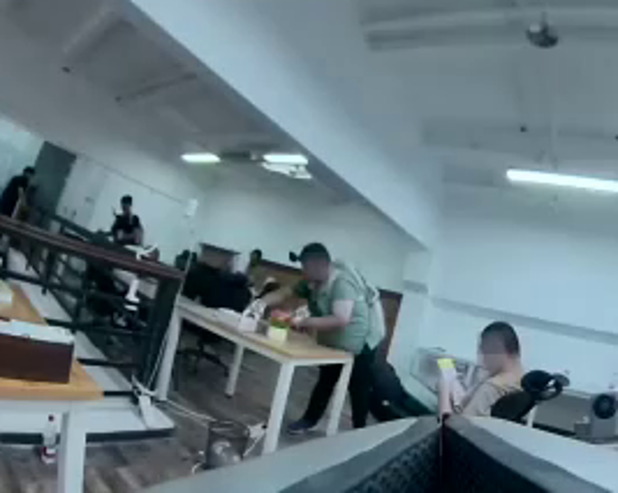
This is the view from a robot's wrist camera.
**Between the spot at pixel 579,433 and the spot at pixel 468,79, which is at greater depth?**
The spot at pixel 468,79.

**In terms of distance to the camera, which is greater: the spot at pixel 491,221 or the spot at pixel 612,306?**
The spot at pixel 491,221.

**Which of the spot at pixel 466,394 and the spot at pixel 167,68 is at the front, depth-wise?**
The spot at pixel 466,394.

**Please report the distance between the lens and the spot at pixel 387,197. Spell it out.**
Four hundred twelve centimetres.

